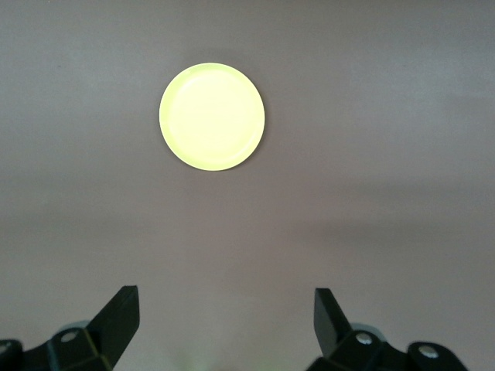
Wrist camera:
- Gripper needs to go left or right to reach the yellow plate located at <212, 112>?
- left
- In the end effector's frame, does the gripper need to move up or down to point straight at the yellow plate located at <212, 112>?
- up
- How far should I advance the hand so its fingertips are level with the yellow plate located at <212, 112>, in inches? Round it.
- around 15 in
